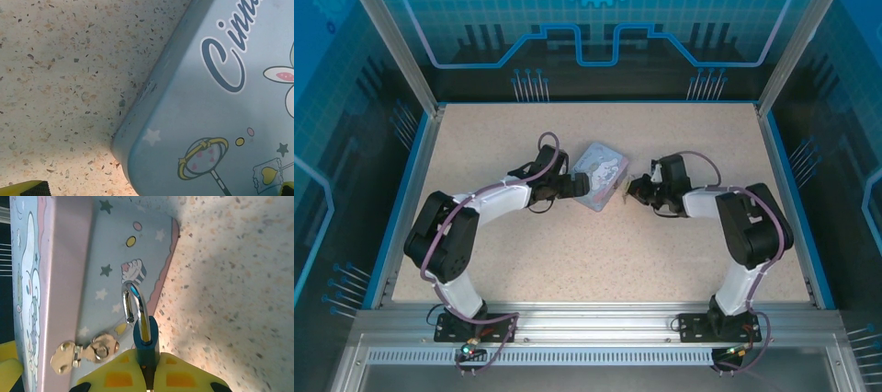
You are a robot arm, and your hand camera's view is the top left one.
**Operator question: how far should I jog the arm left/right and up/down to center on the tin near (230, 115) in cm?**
Right 2.5 centimetres, up 3.1 centimetres

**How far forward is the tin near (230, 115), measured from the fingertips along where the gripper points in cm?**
1.0 centimetres

